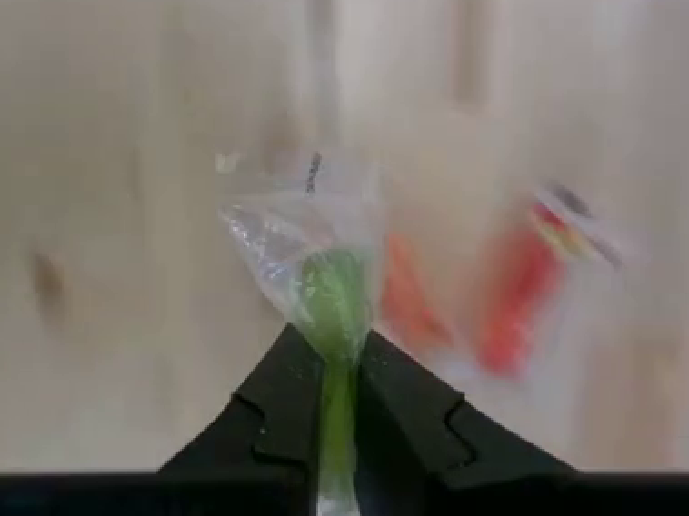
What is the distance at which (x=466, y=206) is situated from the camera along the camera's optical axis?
0.182m

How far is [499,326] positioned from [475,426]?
0.133 m

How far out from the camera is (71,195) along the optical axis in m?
0.152

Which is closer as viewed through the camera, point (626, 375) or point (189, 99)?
point (189, 99)

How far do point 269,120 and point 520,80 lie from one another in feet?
0.239

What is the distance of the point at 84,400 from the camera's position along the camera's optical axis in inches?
6.79

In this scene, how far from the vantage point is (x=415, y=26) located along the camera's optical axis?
6.31 inches

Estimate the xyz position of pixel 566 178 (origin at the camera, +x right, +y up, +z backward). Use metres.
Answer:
(0.067, 0.024, -0.187)

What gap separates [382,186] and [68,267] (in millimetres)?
93

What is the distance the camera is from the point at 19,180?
0.147 meters

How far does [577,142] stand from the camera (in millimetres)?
184

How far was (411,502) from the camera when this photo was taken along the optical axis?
0.066 metres

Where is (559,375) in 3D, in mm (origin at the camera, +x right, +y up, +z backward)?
(73, -40, -212)

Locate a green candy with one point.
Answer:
(328, 293)

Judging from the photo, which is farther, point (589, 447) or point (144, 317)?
point (589, 447)

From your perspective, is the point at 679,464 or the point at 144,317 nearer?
the point at 144,317

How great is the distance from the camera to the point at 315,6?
0.152 m
